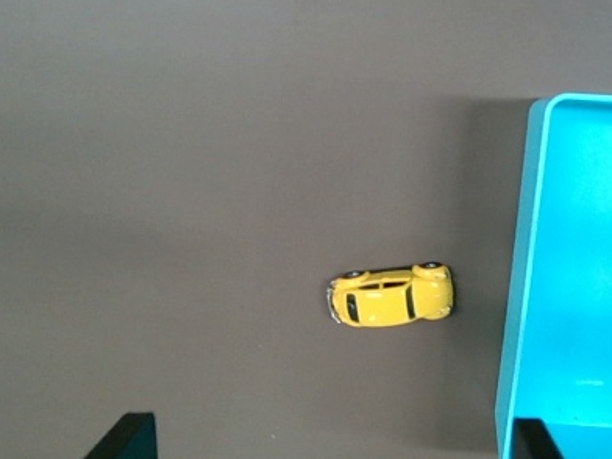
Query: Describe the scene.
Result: A small yellow toy car lies on its own on a plain grey surface. Part of a bright blue container is visible on the right, and dark gripper tips poke in at the bottom edge.
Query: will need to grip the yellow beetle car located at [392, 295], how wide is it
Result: 4.6 centimetres
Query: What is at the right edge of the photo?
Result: A bright blue plastic bin
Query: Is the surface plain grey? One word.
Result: Yes
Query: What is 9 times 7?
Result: Nine times seven is 63.
